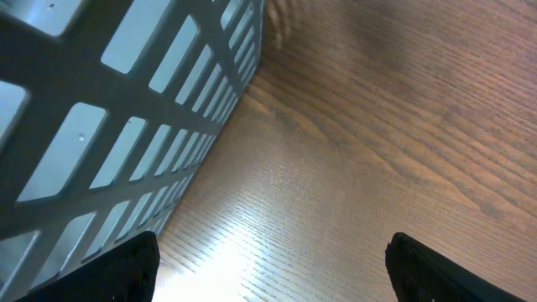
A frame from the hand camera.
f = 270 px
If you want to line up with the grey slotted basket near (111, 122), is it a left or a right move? Left.
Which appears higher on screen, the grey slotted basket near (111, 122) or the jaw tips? The grey slotted basket near (111, 122).
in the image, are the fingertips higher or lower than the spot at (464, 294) Higher.
